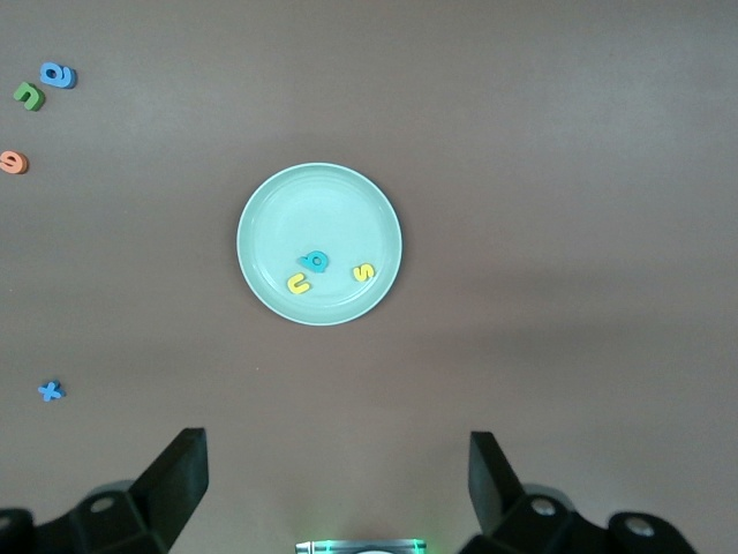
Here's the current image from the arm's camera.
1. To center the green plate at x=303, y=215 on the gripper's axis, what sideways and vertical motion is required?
Left 69 millimetres and up 92 millimetres.
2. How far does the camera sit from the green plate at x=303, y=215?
Around 549 millimetres.
